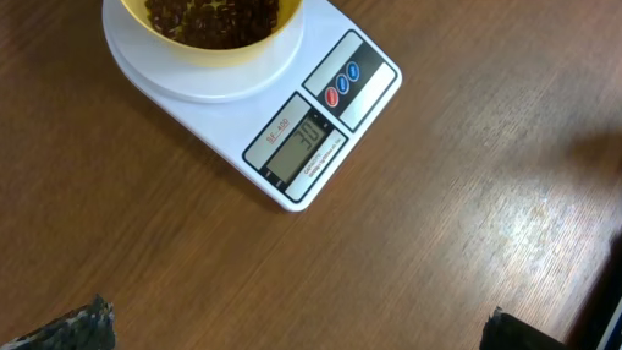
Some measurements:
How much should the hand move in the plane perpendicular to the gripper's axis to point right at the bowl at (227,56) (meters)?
0.046 metres left and 0.038 metres up
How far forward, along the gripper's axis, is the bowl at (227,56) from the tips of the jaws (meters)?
0.183 metres
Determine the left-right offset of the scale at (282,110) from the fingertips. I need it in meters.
0.015 metres left
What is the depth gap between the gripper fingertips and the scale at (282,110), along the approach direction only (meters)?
0.224 metres
